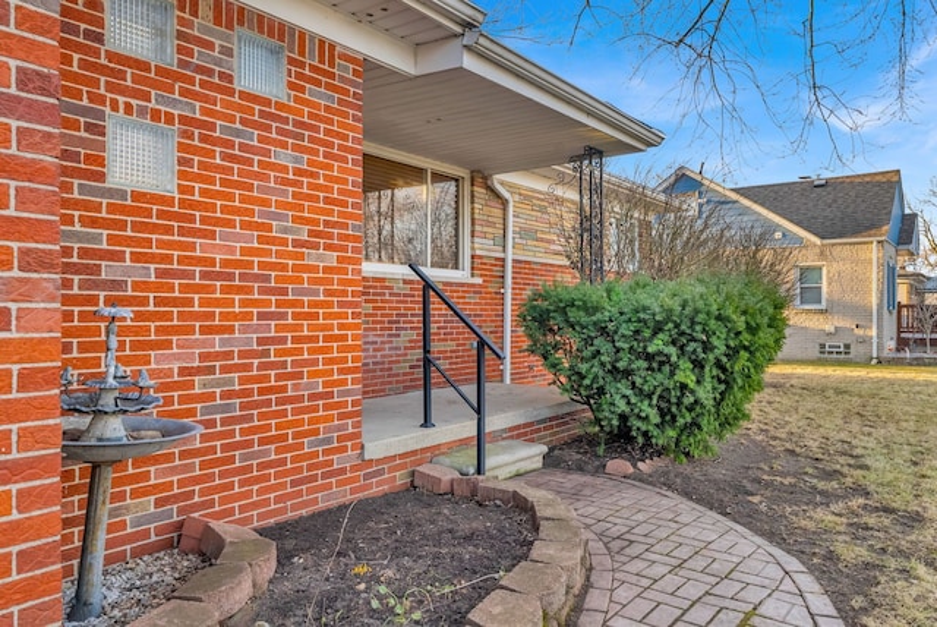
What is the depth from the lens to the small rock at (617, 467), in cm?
471.5
